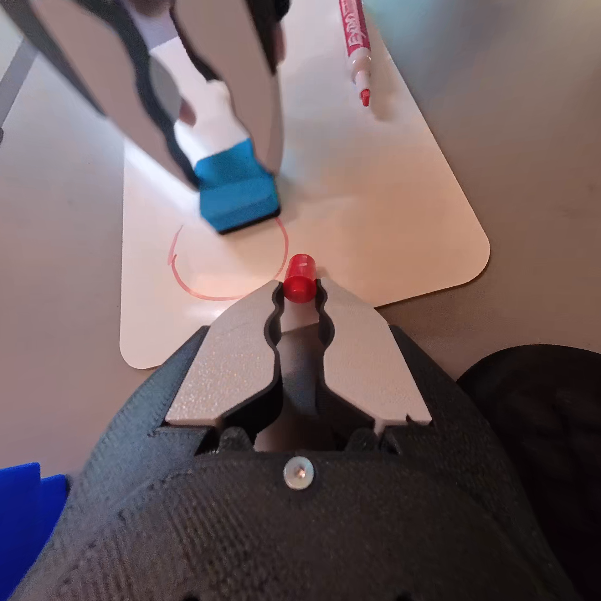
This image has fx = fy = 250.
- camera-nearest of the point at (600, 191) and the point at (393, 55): the point at (600, 191)
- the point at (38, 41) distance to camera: 101 mm
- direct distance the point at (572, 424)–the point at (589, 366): 24 mm
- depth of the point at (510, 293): 126 mm
